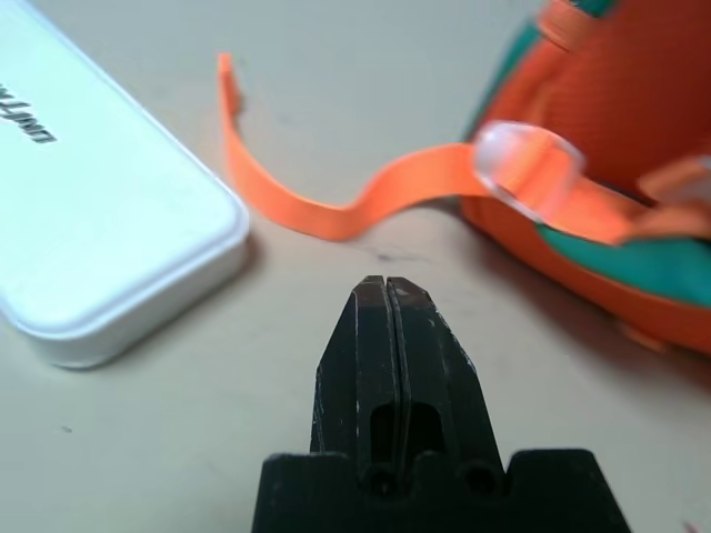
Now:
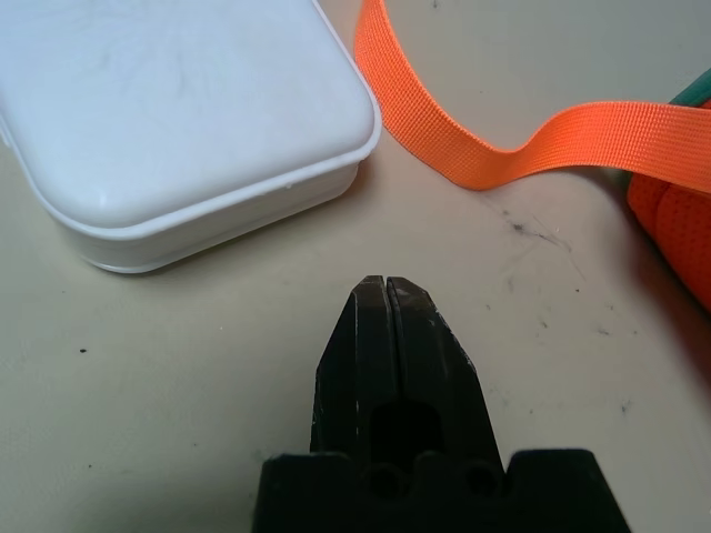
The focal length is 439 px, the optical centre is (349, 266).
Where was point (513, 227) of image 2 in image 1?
[379, 257]
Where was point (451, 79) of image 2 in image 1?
[307, 168]
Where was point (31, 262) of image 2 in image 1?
[15, 378]
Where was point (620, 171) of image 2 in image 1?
[456, 195]
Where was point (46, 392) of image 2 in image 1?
[43, 465]
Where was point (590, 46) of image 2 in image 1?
[410, 115]
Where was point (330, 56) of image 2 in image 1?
[204, 179]
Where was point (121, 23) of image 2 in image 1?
[50, 200]
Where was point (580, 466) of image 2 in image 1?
on the gripper
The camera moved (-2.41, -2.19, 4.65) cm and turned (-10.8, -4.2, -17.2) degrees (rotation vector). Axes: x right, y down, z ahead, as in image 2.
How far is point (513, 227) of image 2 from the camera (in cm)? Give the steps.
Match in image 1: (379, 257)
Lens distortion: small
Corrected for the turn = (379, 257) rotated by (10.8, 4.2, 17.2) degrees = (426, 188)
Parallax in x = 426 − 513 = -87 px
Pixels from centre = 426 − 349 = 77 px
Depth = (focal length × move right − pixels from centre × move ahead) / parallax = (439 × (-2.41) − 77 × 4.65) / (-87) = (-1057.99 − 358.05) / (-87) = -1416.04 / (-87) = 16.3 cm
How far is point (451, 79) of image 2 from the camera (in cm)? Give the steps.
Match in image 1: (307, 168)
Lens distortion: small
Corrected for the turn = (307, 168) rotated by (10.8, 4.2, 17.2) degrees = (383, 74)
Parallax in x = 383 − 451 = -68 px
Pixels from centre = 383 − 349 = 34 px
Depth = (focal length × move right − pixels from centre × move ahead) / parallax = (439 × (-2.41) − 34 × 4.65) / (-68) = (-1057.99 − 158.1) / (-68) = -1216.09 / (-68) = 17.9 cm
